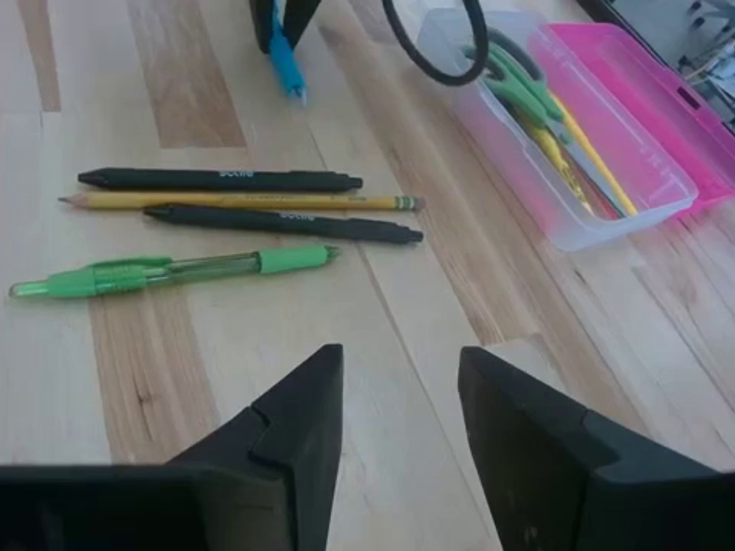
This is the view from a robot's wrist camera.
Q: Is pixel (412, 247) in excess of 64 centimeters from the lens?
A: no
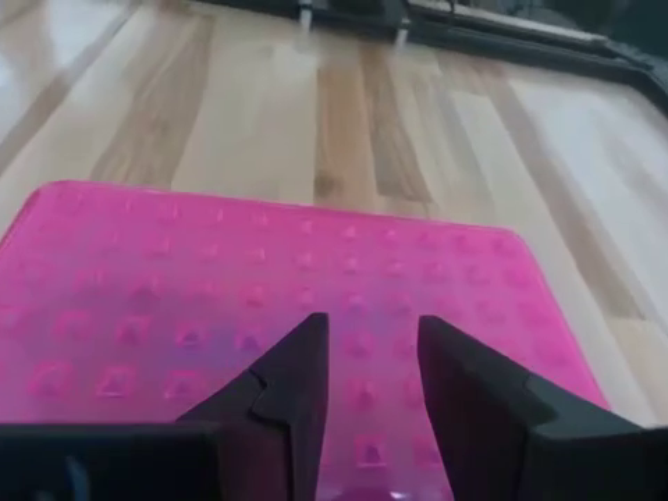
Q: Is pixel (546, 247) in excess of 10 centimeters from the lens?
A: yes
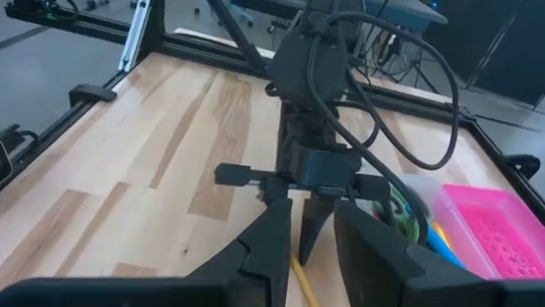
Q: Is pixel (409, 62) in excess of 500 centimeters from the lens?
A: no
